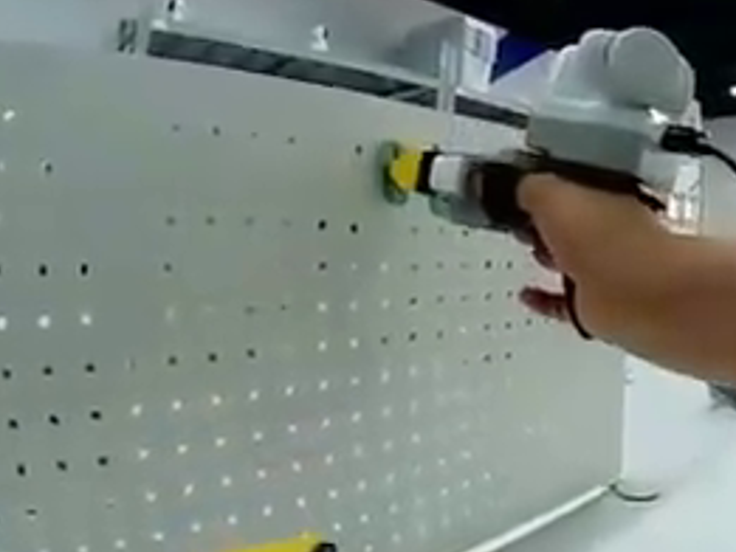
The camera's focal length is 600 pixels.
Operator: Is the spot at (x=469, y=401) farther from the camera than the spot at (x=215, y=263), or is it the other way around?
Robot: The spot at (x=469, y=401).
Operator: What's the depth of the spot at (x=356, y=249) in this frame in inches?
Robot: Approximately 15.9 inches.
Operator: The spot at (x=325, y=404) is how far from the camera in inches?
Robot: Approximately 15.5 inches.
